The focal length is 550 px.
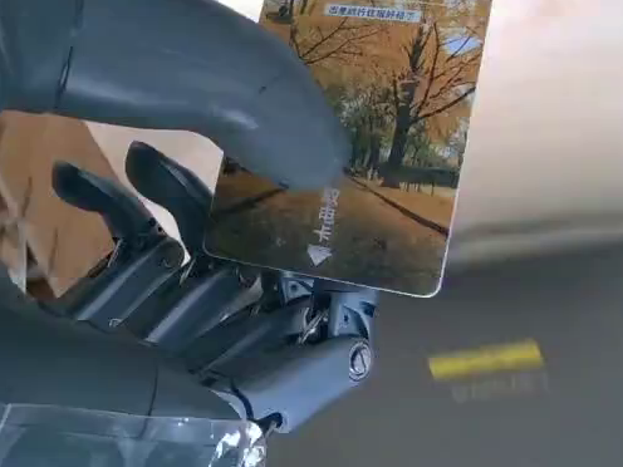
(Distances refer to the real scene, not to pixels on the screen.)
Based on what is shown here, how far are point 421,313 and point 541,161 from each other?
13.6cm

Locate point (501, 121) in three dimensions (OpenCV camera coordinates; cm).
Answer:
(11.9, -7.0, 33.5)

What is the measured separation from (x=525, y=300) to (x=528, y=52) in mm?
177

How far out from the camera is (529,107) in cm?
32.7

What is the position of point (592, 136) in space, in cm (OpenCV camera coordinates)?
(18.5, -6.4, 35.1)

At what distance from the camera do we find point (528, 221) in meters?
0.41

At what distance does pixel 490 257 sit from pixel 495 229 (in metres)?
0.03

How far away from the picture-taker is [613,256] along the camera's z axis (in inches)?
15.95

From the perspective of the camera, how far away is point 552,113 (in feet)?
1.09

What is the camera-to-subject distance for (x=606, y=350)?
1.113 feet

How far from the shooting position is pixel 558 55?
30.0 cm

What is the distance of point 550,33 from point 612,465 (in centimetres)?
23.5

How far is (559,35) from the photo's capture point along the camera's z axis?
291 mm

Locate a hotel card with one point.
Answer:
(361, 123)

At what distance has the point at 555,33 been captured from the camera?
11.38 inches
